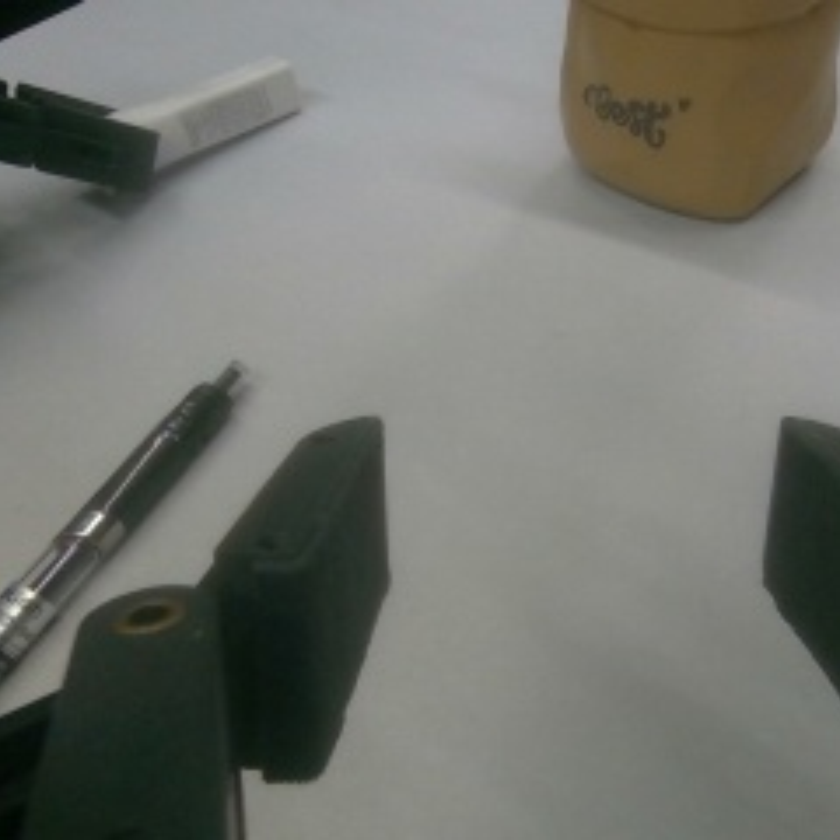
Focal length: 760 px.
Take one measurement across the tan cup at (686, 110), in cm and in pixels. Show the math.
Physical span ≈ 8.2 cm
Endpoints: (561, 110), (834, 110)
Span in the image = 834 - 561 = 273 px
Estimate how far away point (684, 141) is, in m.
0.217
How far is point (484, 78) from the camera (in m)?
0.325
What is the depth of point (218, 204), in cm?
28.6
